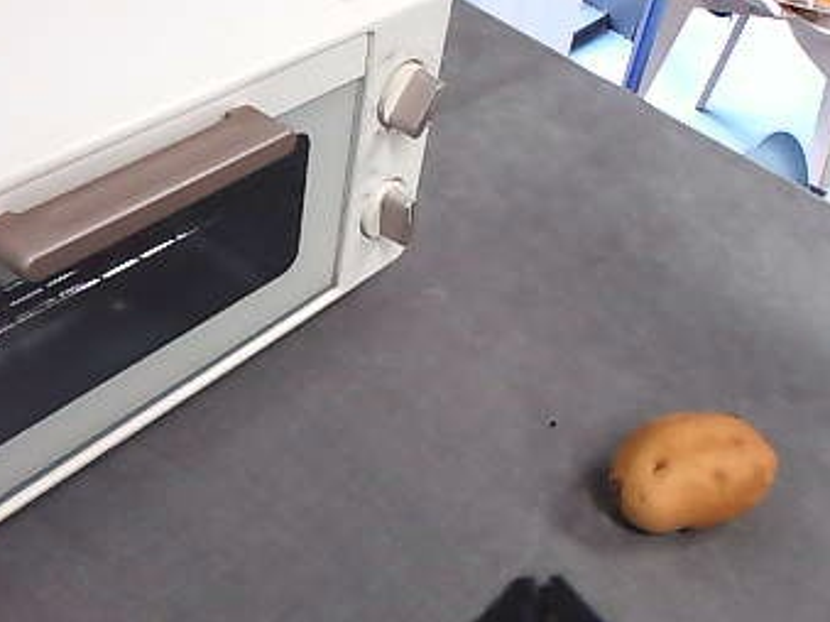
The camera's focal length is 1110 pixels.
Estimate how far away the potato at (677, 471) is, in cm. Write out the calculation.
Actual size ≈ 9.2 cm
Endpoints: (610, 480), (778, 460)
Size in the image = sqrt((778 - 610)^2 + (480 - 460)^2) = 169 px
Distance from the camera = focal length * actual size / size in the image = 1110 * 9.2 / 169 = 60.4 cm
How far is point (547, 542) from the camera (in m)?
0.590
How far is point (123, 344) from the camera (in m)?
0.502
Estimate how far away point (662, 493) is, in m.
0.579
